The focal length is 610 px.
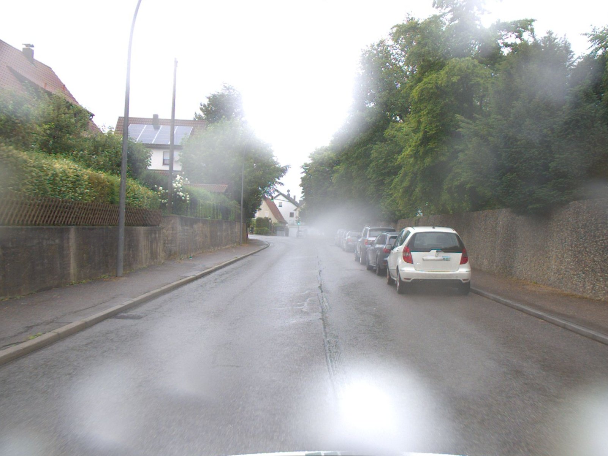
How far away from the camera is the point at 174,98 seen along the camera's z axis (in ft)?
86.5

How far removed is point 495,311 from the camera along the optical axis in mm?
11643

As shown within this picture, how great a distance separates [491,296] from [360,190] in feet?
157

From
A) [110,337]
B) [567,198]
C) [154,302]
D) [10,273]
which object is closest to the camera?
[110,337]

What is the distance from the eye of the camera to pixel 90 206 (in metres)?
16.0

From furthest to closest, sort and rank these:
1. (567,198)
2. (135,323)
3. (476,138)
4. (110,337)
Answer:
(476,138) → (567,198) → (135,323) → (110,337)

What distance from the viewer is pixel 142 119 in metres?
60.3

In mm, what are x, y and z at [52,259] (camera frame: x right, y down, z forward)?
(-5342, 633, 13219)

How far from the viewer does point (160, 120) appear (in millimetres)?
60399

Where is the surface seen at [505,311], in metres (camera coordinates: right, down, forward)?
(3.80, 1.50, 11.47)

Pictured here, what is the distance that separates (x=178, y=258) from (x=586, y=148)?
1650 centimetres

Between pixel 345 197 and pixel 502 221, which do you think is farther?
pixel 345 197

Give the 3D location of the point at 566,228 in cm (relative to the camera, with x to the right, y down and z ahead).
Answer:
(681, 1, 1575)

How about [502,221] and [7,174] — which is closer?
[7,174]

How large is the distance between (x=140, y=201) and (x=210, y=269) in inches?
124

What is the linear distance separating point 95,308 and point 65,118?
12.4 m

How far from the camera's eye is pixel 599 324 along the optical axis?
31.5ft

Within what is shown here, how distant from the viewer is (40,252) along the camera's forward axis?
1269cm

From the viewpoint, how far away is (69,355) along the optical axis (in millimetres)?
7447

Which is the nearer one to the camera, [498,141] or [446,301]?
[446,301]

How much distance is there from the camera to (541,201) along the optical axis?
1662 centimetres

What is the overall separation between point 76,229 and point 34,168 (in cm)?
231

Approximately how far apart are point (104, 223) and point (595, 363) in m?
13.3
